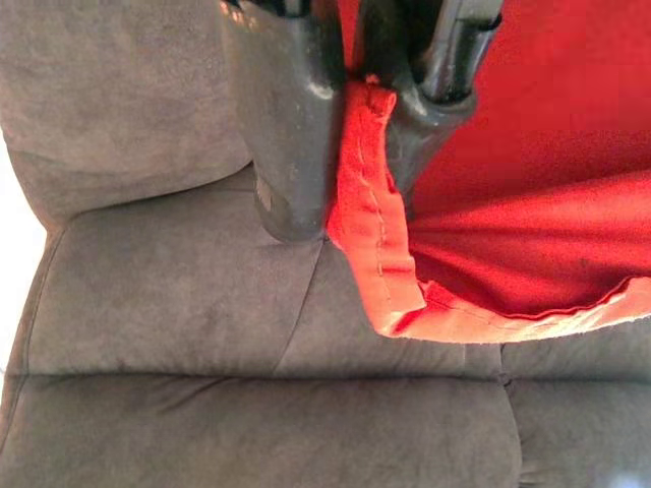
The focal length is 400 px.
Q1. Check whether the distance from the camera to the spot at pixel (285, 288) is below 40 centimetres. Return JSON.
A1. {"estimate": false}

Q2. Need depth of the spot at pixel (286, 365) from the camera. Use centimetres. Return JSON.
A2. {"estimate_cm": 52.4}

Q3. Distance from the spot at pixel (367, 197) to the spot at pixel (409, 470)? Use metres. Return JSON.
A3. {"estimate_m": 0.560}

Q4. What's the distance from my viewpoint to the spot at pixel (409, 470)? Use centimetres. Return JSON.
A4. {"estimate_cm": 52.1}

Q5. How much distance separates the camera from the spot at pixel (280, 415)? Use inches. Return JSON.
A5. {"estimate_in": 19.0}

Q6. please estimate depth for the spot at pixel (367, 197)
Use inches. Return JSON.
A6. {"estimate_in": 2.4}

